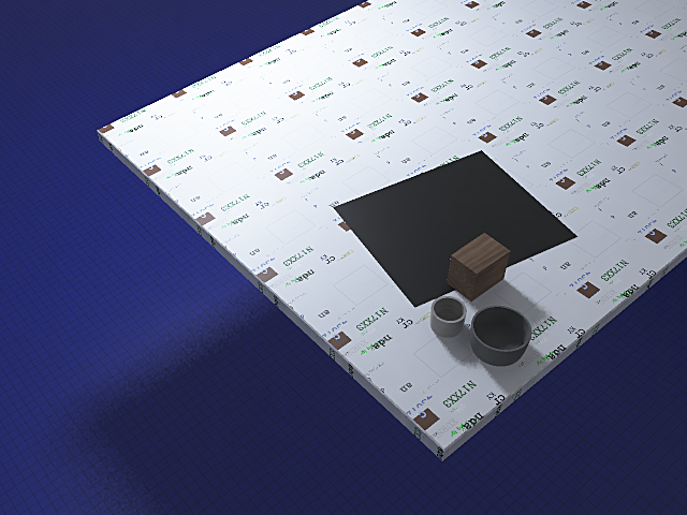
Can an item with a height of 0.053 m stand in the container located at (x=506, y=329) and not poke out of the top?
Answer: Nope.
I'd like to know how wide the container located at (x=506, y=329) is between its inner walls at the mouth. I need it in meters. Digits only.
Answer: 0.075
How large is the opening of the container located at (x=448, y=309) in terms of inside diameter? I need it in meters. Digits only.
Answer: 0.042
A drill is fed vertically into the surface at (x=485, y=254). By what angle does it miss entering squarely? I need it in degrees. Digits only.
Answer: 0
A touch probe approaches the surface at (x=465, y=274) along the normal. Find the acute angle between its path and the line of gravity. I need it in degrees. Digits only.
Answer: 89
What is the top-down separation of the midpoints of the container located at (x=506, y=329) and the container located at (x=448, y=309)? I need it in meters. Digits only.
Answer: 0.076
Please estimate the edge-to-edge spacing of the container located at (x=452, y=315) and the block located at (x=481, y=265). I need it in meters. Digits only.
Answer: 0.035
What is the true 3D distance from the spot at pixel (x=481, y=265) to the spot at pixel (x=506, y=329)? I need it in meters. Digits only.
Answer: 0.098
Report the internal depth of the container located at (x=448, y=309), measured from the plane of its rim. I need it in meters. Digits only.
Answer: 0.028
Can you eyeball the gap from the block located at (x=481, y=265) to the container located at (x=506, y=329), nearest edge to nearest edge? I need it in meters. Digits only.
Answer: 0.043
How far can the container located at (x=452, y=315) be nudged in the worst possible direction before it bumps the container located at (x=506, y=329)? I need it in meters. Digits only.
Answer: 0.011
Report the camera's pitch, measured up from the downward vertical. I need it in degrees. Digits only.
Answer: 43
